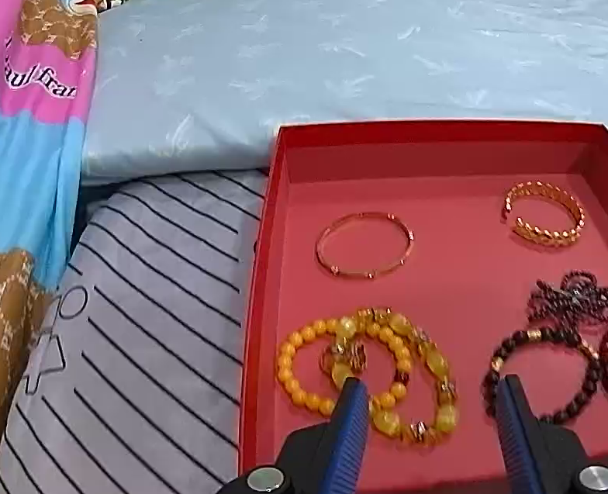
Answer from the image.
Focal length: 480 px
the wide gold cuff at (541, 221)-the dark beaded bow at (573, 296) closer to camera: The dark beaded bow
farther object (the bed at (158, 365) | the point at (104, 241)): The point at (104, 241)
line length the dark beaded bow at (573, 296) to the bed at (158, 365): 23.4 cm
the point at (495, 165) distance from lens: 32.7 cm
front-most of the point at (456, 191), the point at (378, 481): The point at (378, 481)
